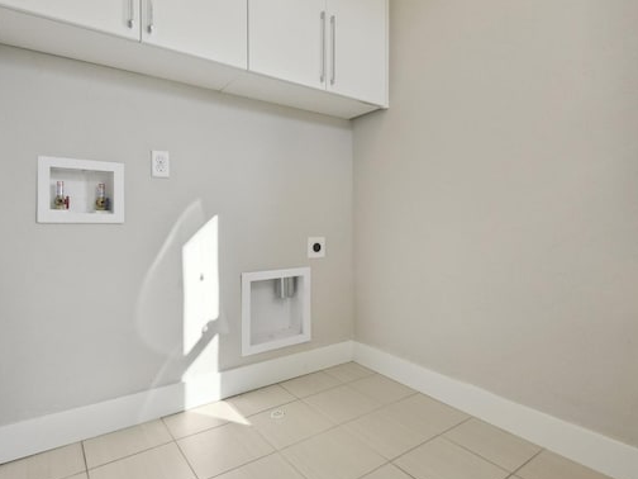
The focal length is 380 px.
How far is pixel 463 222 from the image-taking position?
1.92m

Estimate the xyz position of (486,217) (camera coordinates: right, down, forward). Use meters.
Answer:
(0.81, -0.11, 1.82)

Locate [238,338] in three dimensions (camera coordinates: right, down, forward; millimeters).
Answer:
(-447, 552, 2118)

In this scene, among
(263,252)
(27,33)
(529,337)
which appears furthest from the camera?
(263,252)

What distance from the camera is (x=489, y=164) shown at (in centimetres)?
180

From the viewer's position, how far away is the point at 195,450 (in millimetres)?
1605

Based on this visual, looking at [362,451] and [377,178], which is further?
[377,178]

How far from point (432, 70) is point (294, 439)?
197 cm

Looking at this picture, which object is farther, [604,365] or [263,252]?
[263,252]

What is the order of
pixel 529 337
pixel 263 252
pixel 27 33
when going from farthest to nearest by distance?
pixel 263 252
pixel 529 337
pixel 27 33

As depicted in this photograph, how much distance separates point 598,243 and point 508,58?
0.90 meters

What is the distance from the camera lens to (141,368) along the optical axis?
181 cm

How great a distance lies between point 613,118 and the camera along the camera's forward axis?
1.41 meters

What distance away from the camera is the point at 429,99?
204cm

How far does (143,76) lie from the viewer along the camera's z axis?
1.77 meters

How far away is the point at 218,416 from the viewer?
188 cm

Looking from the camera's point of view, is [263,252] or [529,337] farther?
[263,252]

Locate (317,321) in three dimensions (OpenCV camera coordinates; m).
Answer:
(-0.01, 0.52, 2.44)

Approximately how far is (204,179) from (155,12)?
0.77 metres

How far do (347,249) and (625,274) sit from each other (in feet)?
4.95

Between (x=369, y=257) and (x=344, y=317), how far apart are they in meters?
0.44

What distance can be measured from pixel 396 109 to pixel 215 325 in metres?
1.61

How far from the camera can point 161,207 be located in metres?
1.84
